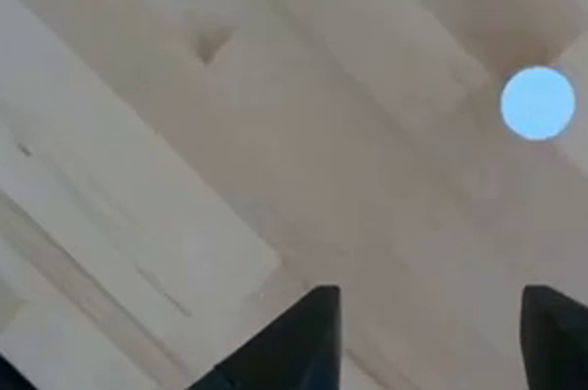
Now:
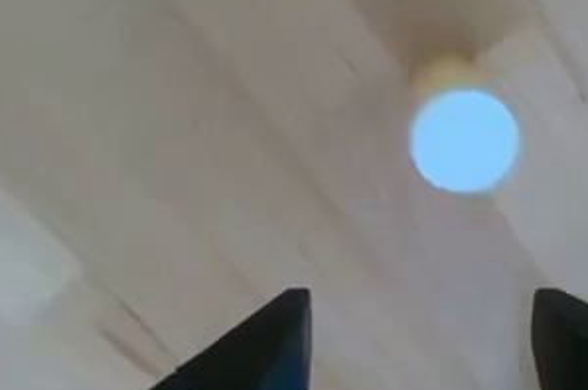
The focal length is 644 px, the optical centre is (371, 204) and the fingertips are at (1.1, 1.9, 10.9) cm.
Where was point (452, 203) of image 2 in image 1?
[550, 176]
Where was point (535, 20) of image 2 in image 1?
out of view
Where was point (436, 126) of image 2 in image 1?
[526, 115]
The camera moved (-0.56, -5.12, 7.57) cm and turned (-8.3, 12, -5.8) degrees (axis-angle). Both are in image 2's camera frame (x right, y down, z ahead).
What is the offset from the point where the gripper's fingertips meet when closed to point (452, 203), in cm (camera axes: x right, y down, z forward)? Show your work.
Same point in image 1: (550, 176)
Lens distortion: small
With the camera's turn undone = (550, 176) rotated by (8.3, -12, 5.8) degrees = (419, 95)
Parallax in y = 95 - 203 = -108 px
Pixels from centre = 95 - 204 = -109 px
Depth = (focal length * move down - pixels from centre * move ahead) / parallax = (644 * (-5.12) - (-109) * 7.57) / (-108) = (-3297.28 - (-825.13)) / (-108) = -2472.15 / (-108) = 22.9 cm
Right of the camera = (x - centre x) * depth / focal length = (452 - 371) * 22.9 / 644 = 2.9 cm
Down from the camera = (y - centre y) * depth / focal length = (203 - 204) * 22.9 / 644 = 0.0 cm
From the fingertips = (right, down, depth) - fingertips = (2.9, 0.0, 22.9) - (1.1, 1.9, 10.9) = (1.8, -1.9, 12.0) cm
Would the fingertips close on that exact spot? no
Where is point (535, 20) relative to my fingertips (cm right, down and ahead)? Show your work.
Same point in image 1: out of view, so can't triangulate
Depth ~ 20.3 cm
Right of the camera = (x - centre x) * depth / focal length = (535 - 371) * 20.3 / 644 = 5.2 cm
Down from the camera = (y - centre y) * depth / focal length = (20 - 204) * 20.3 / 644 = -5.8 cm
From the fingertips = (right, down, depth) - fingertips = (5.2, -5.8, 20.3) - (1.1, 1.9, 10.9) = (4.1, -7.7, 9.4) cm
Would the fingertips close on that exact spot? no
